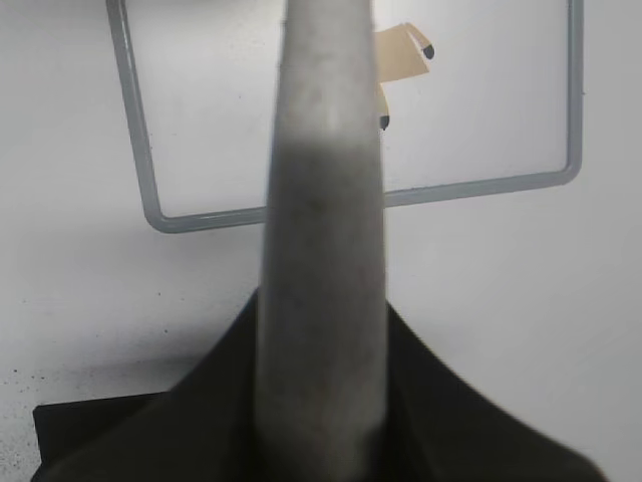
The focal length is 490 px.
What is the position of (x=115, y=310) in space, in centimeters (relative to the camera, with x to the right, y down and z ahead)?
(-10.6, 4.5, 25.4)

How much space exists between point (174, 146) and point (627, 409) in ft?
0.962

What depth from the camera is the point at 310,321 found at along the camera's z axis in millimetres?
78

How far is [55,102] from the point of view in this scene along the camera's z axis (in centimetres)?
23.3

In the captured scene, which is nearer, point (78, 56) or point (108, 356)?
point (78, 56)

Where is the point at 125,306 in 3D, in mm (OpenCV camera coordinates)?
(-101, 43, 254)

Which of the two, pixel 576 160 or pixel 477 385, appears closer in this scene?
pixel 576 160

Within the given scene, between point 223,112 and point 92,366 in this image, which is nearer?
point 223,112

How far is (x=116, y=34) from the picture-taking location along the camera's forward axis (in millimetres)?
227

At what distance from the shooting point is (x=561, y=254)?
10.55 inches

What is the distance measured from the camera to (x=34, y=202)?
0.788ft

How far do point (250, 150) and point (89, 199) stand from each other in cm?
8.2

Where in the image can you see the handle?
(326, 252)

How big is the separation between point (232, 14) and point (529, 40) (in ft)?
0.467

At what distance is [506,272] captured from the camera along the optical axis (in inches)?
10.54

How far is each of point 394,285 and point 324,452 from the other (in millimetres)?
191

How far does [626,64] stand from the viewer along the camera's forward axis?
0.250m

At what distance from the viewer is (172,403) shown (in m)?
0.075
